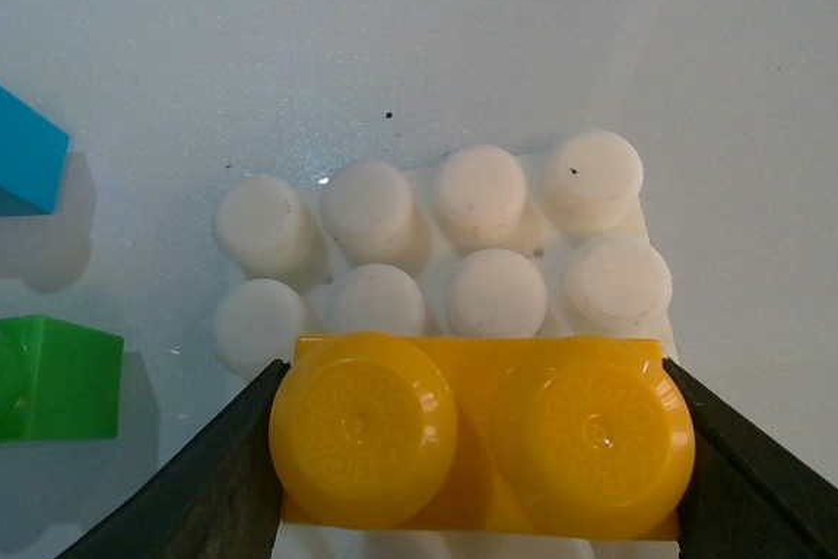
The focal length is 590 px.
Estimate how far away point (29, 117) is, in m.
0.191
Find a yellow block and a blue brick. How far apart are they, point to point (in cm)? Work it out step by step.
Yellow block: at (482, 447), depth ≈ 8.5 cm
Blue brick: at (0, 152), depth ≈ 17.9 cm
Offset in the image plane ≈ 15.1 cm
Depth offset = 17.9 - 8.5 = 9.4 cm
Straight-line distance = sqrt(offset in the image plane^2 + depth offset^2) = sqrt(15.1^2 + 9.4^2) = 17.8 cm
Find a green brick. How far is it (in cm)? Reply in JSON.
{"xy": [50, 378], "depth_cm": 14.6}
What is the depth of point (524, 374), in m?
0.081
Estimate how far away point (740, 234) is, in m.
0.175
